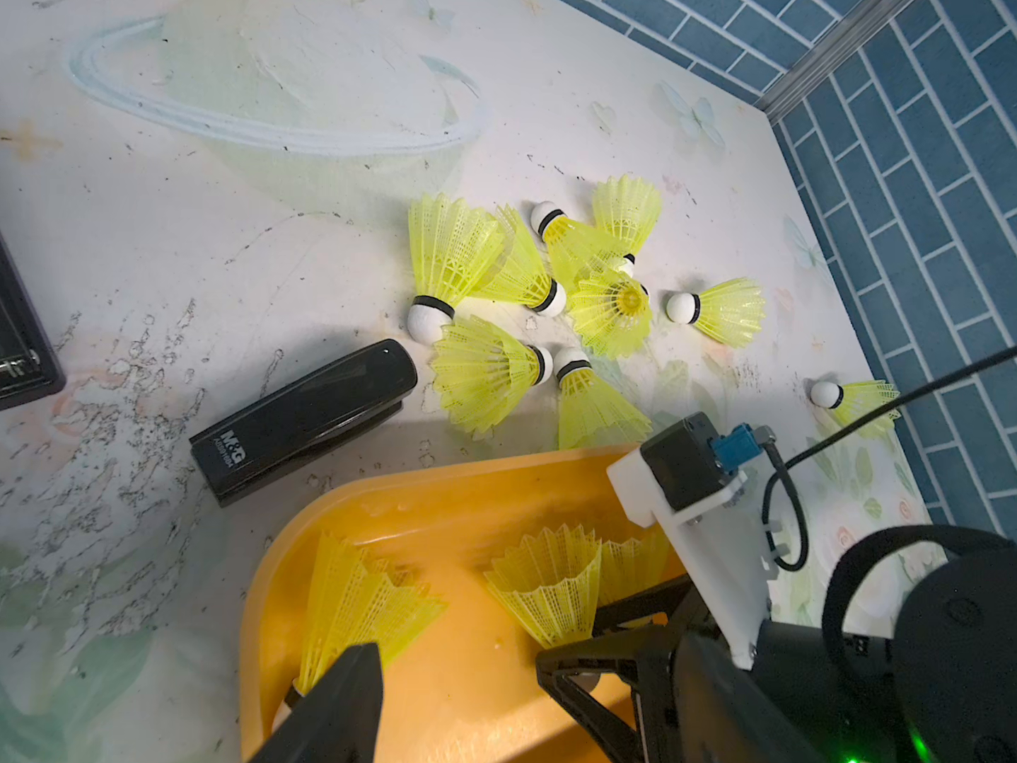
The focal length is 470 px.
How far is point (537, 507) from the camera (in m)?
0.28
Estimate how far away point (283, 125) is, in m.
0.30
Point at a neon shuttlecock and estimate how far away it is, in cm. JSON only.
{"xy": [724, 311], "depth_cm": 43.4}
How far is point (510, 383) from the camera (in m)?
0.27
